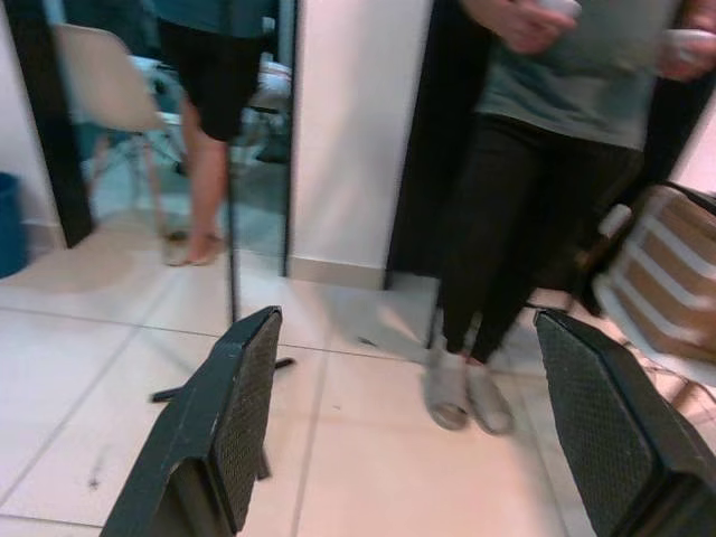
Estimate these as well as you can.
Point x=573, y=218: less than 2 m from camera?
Yes.

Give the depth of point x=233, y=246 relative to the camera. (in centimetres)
83.7 cm.

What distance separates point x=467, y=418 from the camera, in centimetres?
112.8 cm.

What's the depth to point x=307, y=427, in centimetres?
106.1 cm.

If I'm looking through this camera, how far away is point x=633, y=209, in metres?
0.971 m.

